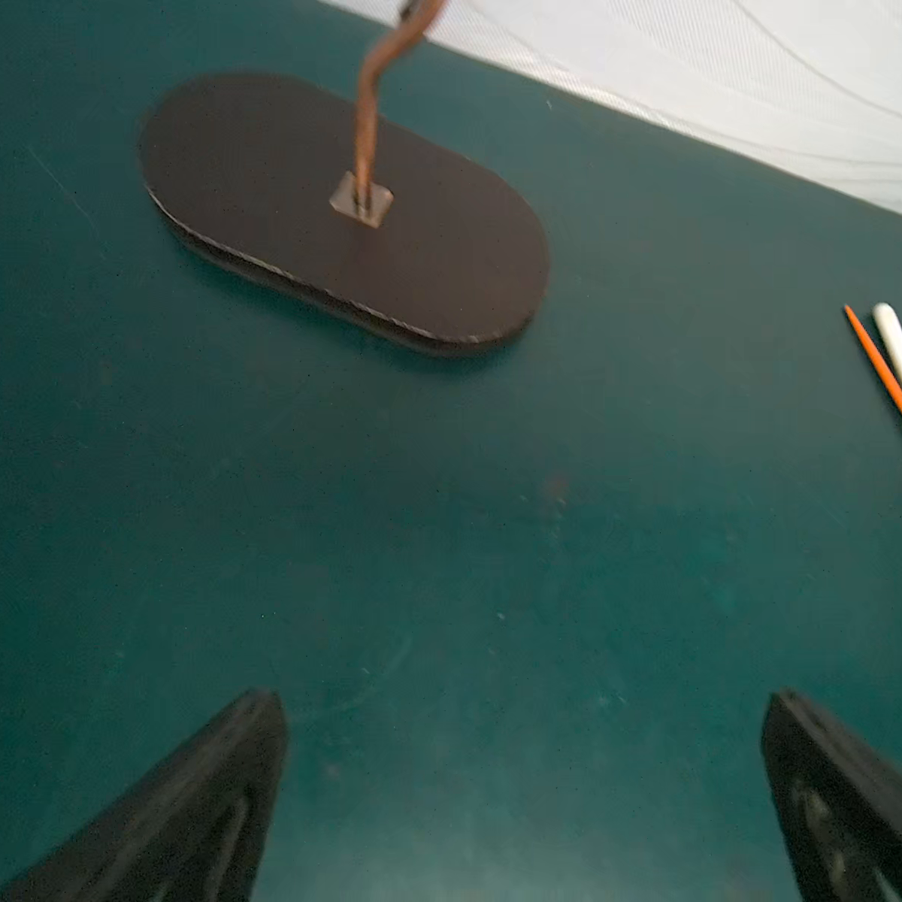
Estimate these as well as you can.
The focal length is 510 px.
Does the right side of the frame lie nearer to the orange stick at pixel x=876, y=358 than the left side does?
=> yes
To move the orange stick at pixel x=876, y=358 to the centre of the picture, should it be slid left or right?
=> left
